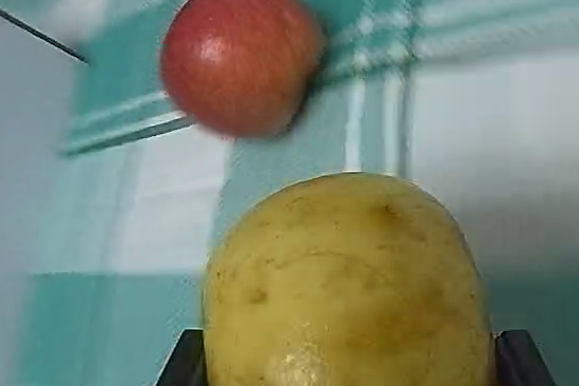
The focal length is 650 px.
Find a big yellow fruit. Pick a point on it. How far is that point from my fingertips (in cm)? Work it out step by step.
Where the fingertips would meet: pixel (356, 358), depth ~ 12.9 cm
Big yellow fruit: pixel (350, 350), depth ~ 9.8 cm
Ahead = object depth - fingertip depth = 9.8 - 12.9 = -3.1 cm
Right of the fingertips ~ -0.1 cm
Down from the fingertips ~ -1.0 cm
Distance = sqrt(ahead**2 + right**2 + down**2) = sqrt((-3.1)**2 + (-0.1)**2 + (-1.0)**2) = 3.3 cm
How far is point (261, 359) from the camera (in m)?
0.101
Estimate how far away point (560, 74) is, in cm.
20.3
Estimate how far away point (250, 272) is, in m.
0.107
